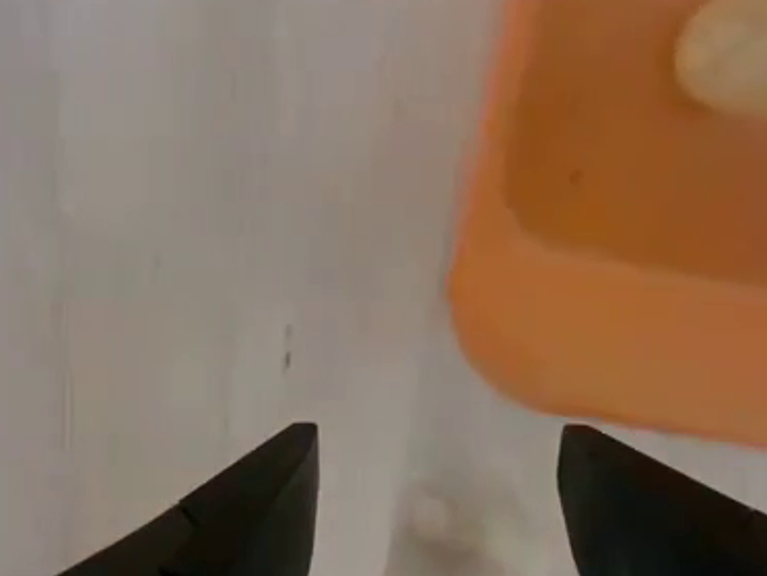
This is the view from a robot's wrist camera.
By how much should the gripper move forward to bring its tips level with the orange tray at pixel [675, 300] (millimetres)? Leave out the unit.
57
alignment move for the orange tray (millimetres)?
61 to the right / 12 up
